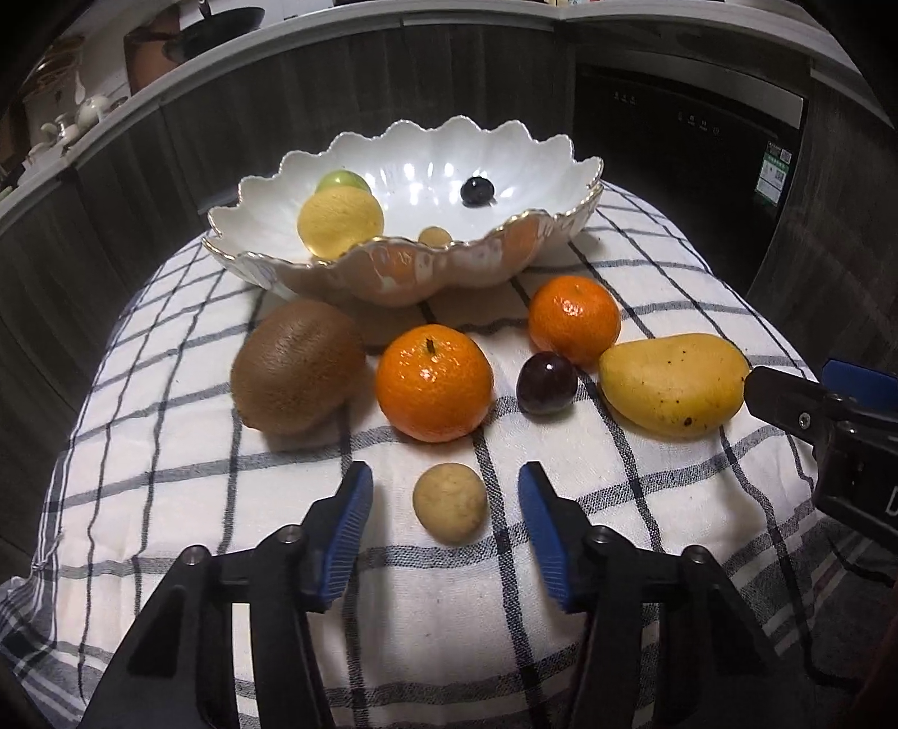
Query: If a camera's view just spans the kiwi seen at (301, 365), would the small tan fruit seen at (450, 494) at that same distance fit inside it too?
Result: Yes
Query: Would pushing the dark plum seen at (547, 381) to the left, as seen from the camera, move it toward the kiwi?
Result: Yes
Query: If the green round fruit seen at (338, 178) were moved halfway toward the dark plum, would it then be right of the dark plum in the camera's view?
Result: No
